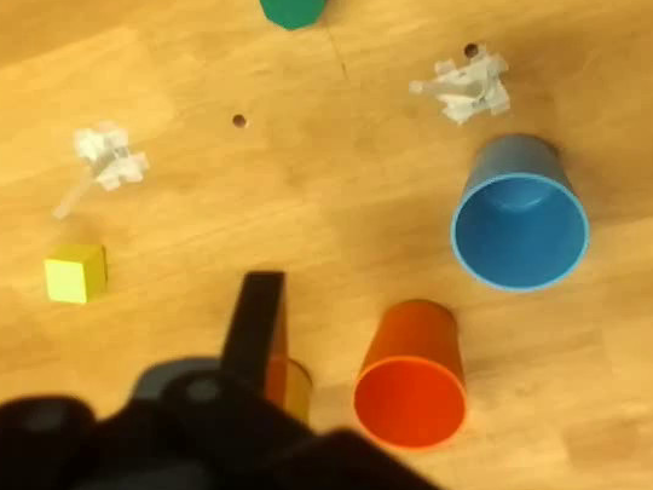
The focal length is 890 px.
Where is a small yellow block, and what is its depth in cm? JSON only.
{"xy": [74, 266], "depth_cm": 62.7}
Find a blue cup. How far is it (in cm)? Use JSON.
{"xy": [520, 218], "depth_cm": 57.6}
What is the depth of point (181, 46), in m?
0.570
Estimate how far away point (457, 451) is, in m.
0.695
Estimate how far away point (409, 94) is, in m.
0.564
